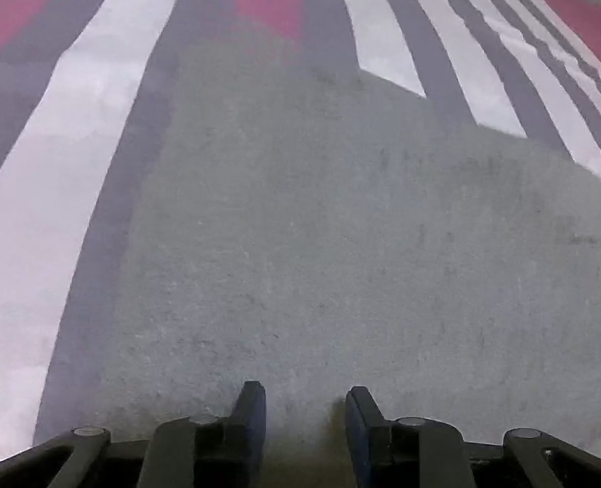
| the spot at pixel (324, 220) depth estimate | 19.4 cm |
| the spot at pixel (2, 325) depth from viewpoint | 16.1 cm |
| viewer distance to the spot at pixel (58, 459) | 8.0 cm |
